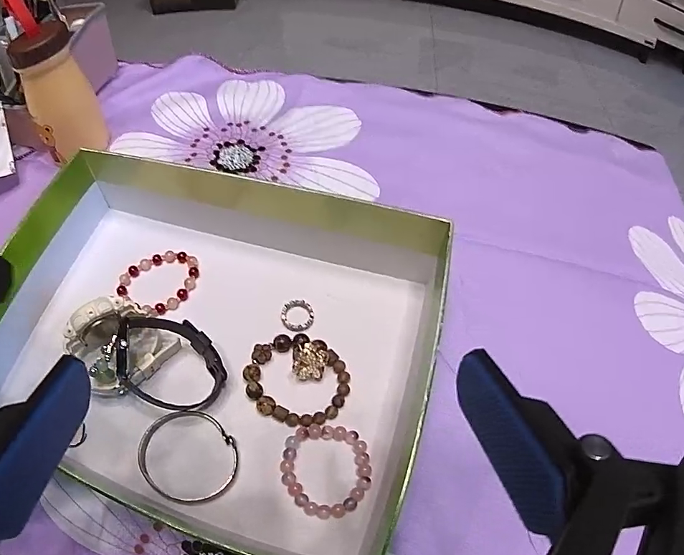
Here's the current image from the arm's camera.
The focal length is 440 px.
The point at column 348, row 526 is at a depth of 0.228 m.
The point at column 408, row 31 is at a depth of 1.394 m.
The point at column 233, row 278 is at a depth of 0.313 m.
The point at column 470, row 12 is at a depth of 1.517 m.
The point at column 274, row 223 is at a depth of 0.299 m.
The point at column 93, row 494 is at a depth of 0.223 m.
